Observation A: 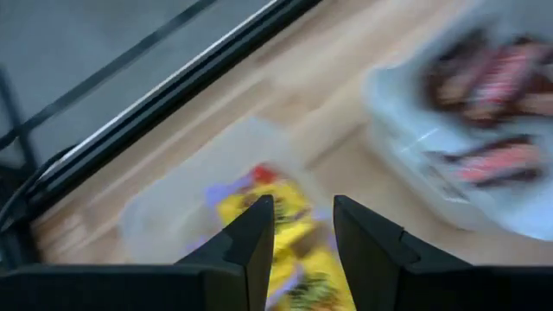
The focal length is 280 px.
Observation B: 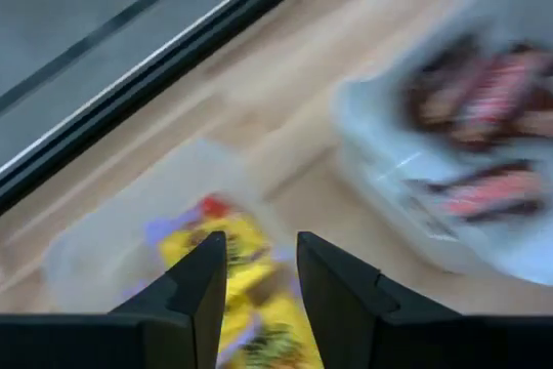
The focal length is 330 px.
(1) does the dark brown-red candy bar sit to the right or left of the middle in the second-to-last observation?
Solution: Right.
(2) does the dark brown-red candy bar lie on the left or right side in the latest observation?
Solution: Right.
